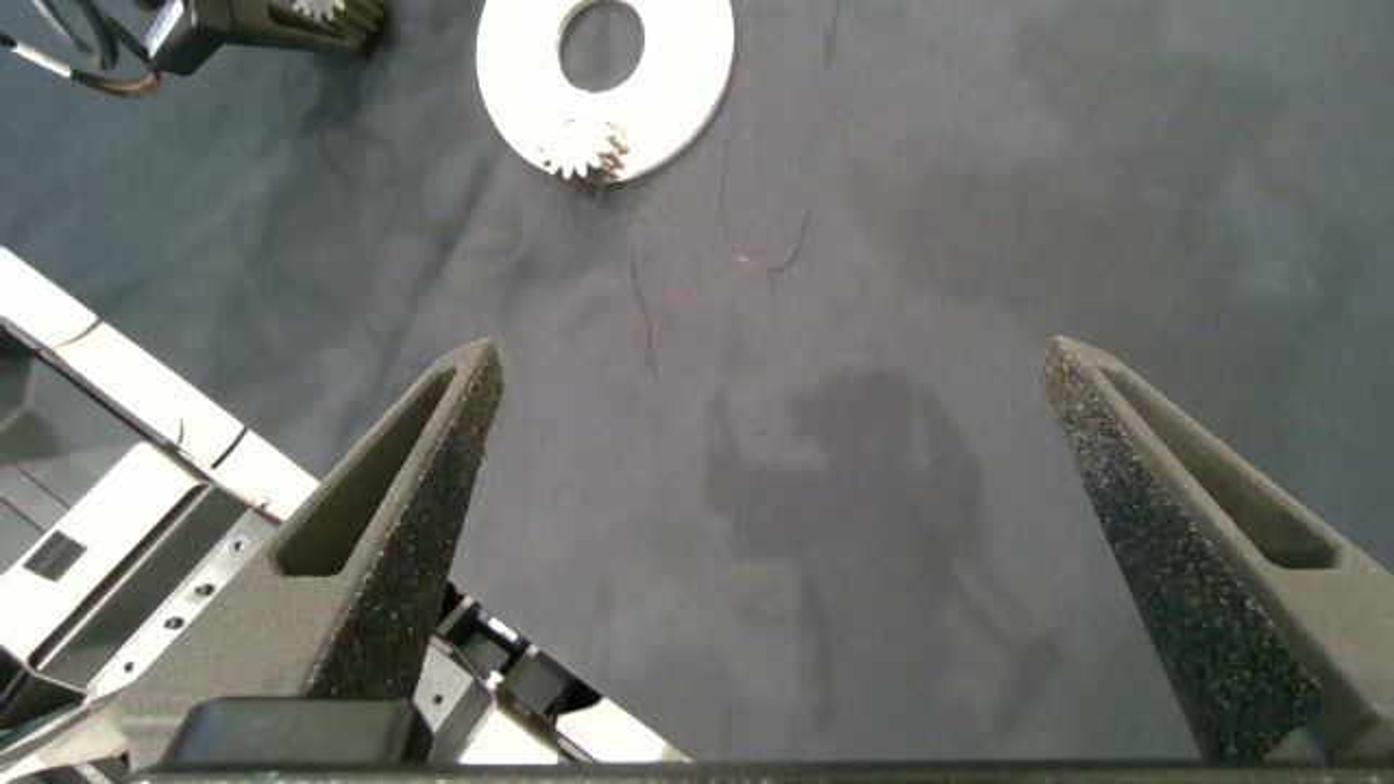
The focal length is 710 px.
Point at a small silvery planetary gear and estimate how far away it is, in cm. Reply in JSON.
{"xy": [582, 155], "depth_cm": 34.6}
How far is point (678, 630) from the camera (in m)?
0.37
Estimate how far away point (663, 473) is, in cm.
36.9
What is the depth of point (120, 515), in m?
0.45
